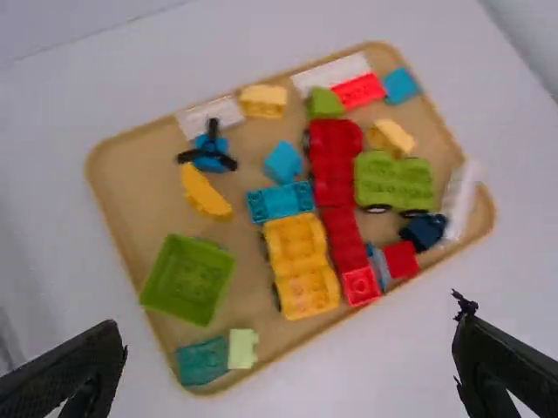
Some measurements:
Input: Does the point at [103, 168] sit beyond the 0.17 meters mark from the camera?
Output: yes
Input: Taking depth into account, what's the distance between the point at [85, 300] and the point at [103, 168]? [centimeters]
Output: ~12.8 centimeters
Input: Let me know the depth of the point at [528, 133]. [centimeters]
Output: ~43.0 centimeters
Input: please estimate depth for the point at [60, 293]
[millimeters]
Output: ~308 millimeters
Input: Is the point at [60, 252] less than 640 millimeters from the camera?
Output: yes
